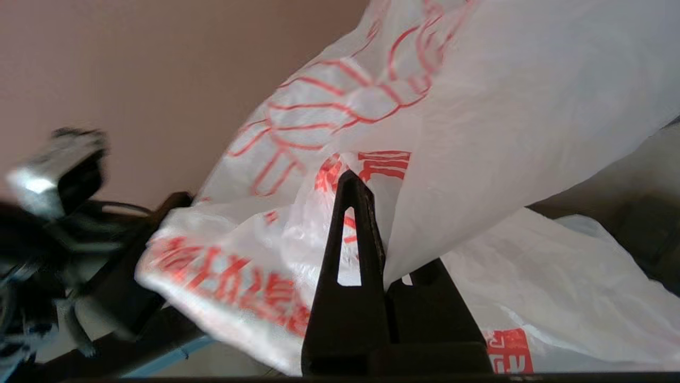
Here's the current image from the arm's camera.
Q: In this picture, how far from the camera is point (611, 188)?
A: 22.2 inches.
